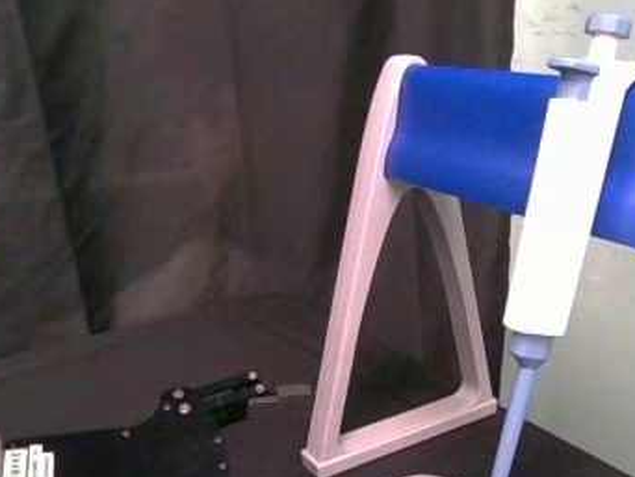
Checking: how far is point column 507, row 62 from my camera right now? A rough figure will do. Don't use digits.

eight hundred eighteen millimetres

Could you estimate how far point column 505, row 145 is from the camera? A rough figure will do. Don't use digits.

three hundred seventy-eight millimetres

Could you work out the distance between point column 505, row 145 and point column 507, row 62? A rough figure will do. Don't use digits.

four hundred seventy-seven millimetres

